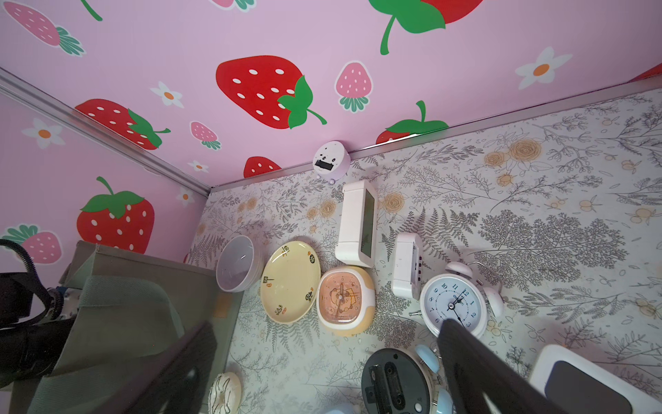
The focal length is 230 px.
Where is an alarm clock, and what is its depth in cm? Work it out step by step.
Position in the image: (345, 299)
Endpoints: (316, 301), (374, 301)
Span in pixels = 374 - 316 = 58 px
Real span: about 10.2 cm
Depth = focal length * real span / span in pixels = 230 * 10.2 / 58 = 40.4 cm
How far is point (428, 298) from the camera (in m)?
0.315
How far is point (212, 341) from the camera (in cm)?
9.4
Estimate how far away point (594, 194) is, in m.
0.306
